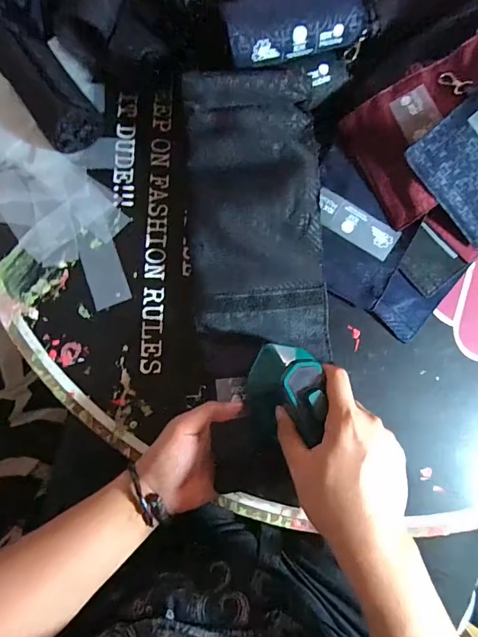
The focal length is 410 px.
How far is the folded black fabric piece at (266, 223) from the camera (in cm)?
43.4
